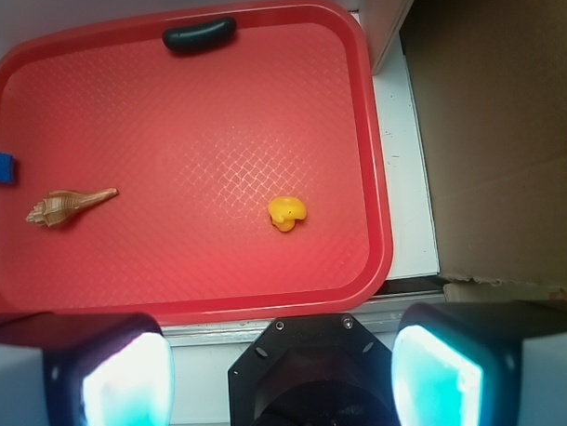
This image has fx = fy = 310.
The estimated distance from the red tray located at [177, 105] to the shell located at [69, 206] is 5.7 inches.
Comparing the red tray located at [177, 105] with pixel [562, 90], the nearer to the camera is pixel [562, 90].
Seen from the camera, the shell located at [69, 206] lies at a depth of 11.0 inches.
